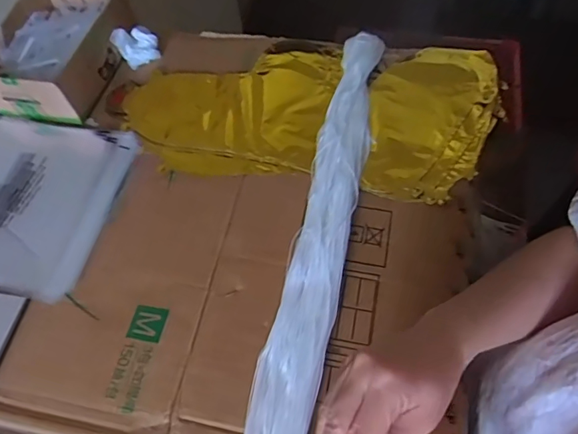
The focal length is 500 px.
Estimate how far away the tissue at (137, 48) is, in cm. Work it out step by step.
Edge pixels: (119, 28), (147, 64)
True span ≈ 5.9 cm
Apparent span = sqrt((147 - 119)^2 + (64 - 28)^2) = 46 px
Depth = focal length * true span / apparent span = 500 * 5.9 / 46 = 64.1 cm
